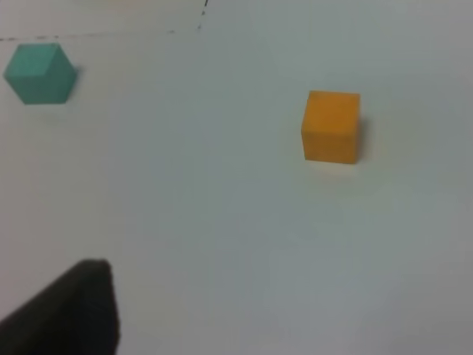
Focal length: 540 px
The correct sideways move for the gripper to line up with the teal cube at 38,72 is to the left.
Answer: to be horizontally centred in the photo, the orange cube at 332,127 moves left.
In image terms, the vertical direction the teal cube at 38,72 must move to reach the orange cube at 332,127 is down.
